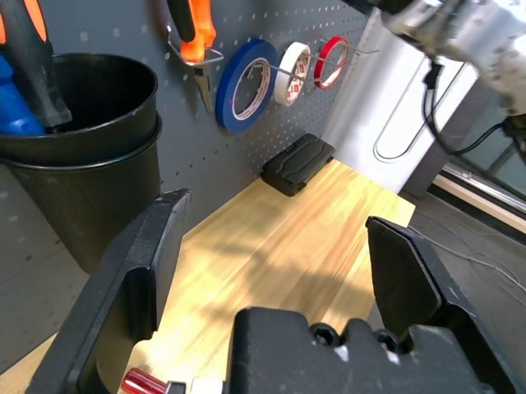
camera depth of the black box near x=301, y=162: 0.68 m
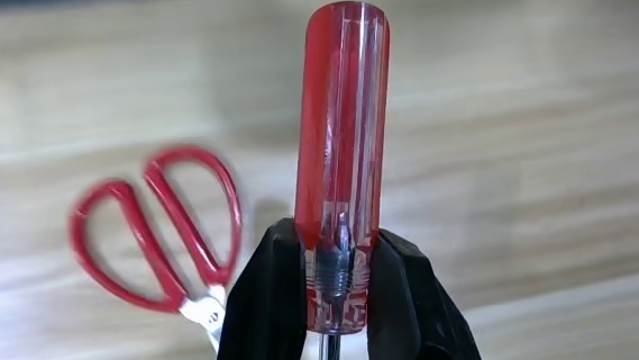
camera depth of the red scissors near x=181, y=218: 0.26 m
